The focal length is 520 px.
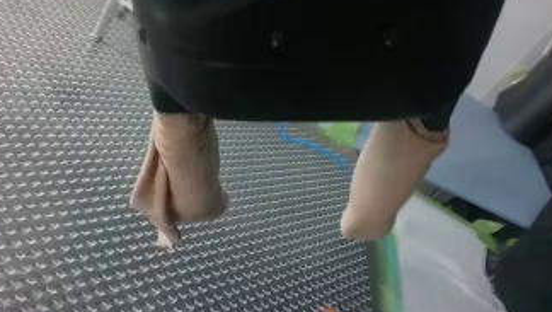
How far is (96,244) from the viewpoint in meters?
0.524

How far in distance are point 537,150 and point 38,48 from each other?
4.219 ft

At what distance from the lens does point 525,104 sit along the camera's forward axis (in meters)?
1.465

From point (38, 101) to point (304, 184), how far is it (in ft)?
1.360

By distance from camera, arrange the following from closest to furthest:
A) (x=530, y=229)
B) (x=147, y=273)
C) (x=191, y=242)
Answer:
(x=147, y=273) < (x=191, y=242) < (x=530, y=229)

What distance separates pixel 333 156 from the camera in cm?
98.0

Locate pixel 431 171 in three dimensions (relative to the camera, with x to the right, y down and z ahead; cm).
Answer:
(33.0, 3.3, 110.9)

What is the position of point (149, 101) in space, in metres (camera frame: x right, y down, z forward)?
(-0.188, -0.081, 0.763)

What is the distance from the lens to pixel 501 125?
1501 millimetres

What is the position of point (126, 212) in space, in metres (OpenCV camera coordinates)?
(-0.169, 0.064, 0.579)

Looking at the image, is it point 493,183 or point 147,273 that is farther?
point 493,183

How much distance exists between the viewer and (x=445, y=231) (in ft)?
3.370

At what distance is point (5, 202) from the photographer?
0.499 m

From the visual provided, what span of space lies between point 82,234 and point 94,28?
0.420 metres

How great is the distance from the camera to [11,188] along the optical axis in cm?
51.3

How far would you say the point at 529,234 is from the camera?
1.005 metres

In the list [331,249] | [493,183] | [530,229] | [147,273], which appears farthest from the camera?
[493,183]

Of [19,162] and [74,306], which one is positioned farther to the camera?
[19,162]

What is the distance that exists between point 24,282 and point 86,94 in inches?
12.17

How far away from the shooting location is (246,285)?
60.4 centimetres

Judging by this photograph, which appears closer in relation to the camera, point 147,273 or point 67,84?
point 147,273

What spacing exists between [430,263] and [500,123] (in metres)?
0.768

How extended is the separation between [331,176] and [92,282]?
1.680ft
